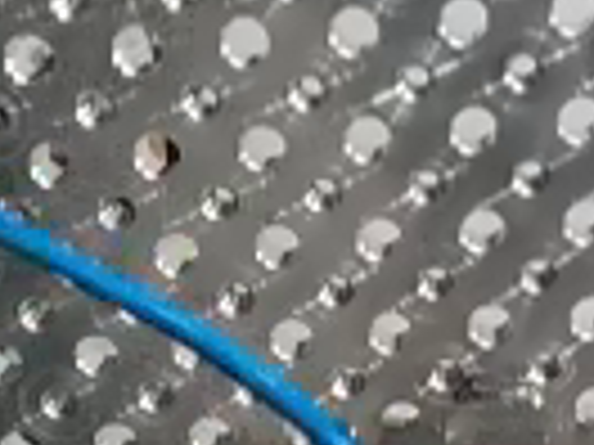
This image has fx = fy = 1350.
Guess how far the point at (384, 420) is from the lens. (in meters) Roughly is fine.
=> The depth is 0.27 m.
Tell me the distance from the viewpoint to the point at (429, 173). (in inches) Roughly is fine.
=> About 10 in.
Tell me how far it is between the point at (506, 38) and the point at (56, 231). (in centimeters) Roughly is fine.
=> Estimated: 9 cm.
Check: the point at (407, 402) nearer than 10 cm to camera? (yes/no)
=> no
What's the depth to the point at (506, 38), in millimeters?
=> It's 244 mm away.
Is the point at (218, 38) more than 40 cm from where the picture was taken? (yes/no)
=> no
